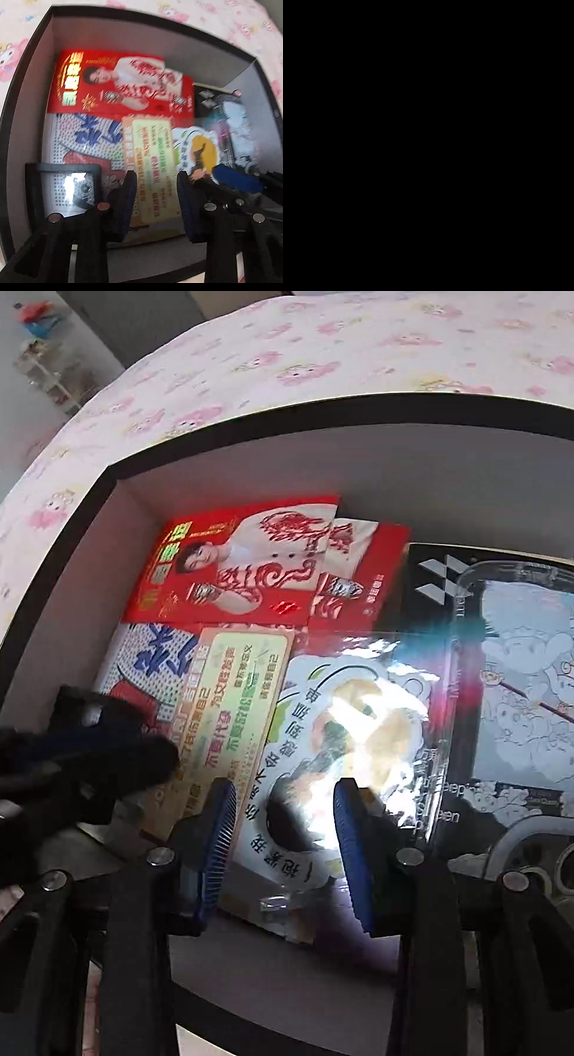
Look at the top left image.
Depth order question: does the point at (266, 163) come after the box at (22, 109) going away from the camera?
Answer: Yep
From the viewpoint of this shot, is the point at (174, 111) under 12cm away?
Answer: Nope
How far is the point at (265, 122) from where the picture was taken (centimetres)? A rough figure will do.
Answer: It's about 19cm away.
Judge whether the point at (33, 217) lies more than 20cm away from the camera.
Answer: Nope
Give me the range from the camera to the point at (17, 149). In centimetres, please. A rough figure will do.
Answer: Roughly 10cm.
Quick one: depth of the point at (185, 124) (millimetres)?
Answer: 186mm.
